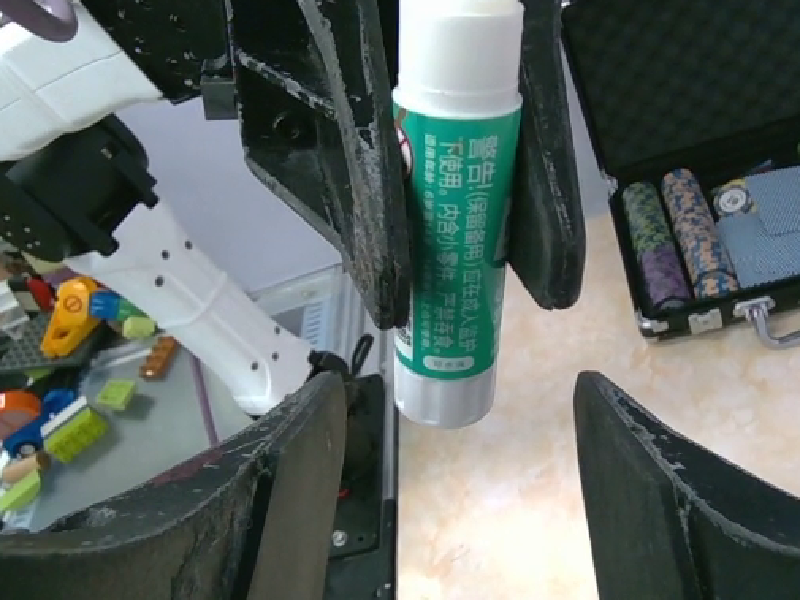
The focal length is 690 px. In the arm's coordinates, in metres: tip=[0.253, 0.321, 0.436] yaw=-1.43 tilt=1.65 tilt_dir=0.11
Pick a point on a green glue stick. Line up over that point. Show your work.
Green glue stick: at (461, 13)
Spot straight below the gripper: (460, 385)
Error right in the picture ≈ 0.028 m
Error up in the picture ≈ -0.005 m (measured in the arm's xy plane; from this camera angle, the point appears above the landing spot)
Picture right, in the arm's axes = (cos(yaw), sin(yaw)) = (cos(-1.43), sin(-1.43)) = (0.140, -0.990)
Picture up, in the arm's axes = (-sin(yaw), cos(yaw)) = (0.990, 0.140)
Move = error right * picture right + error up * picture up = 0.028 * (0.140, -0.990) + (-0.005) * (0.990, 0.140) = (-0.001, -0.028) m
New position = tip + move = (0.253, 0.321) + (-0.001, -0.028) = (0.252, 0.293) m
Length of the move = sqrt((-0.001)^2 + (-0.028)^2) = 0.028 m
Lined up to begin with (within 0.02 m)? 0.028 >= 0.02, so no
